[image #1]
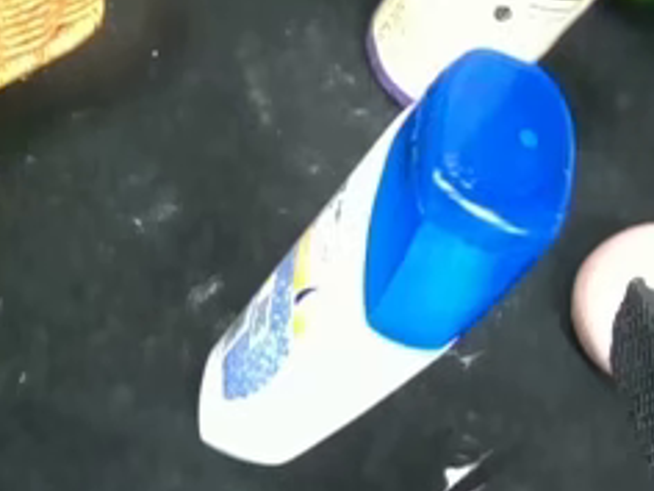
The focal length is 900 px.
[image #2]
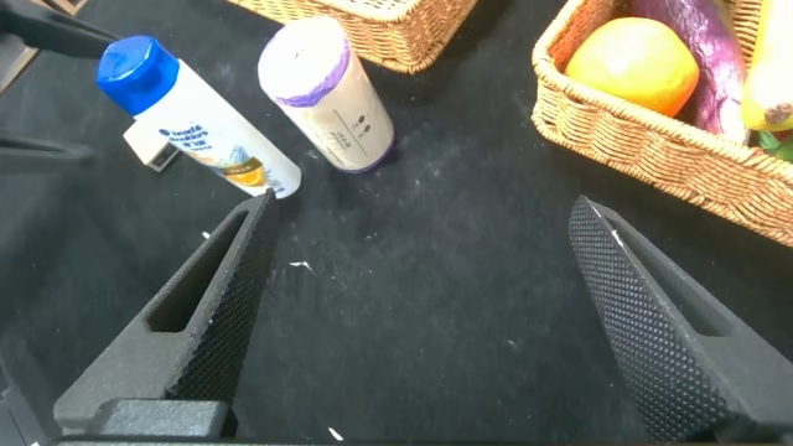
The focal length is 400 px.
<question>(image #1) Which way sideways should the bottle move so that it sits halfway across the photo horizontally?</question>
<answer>left</answer>
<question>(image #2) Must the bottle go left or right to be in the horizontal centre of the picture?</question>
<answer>right</answer>
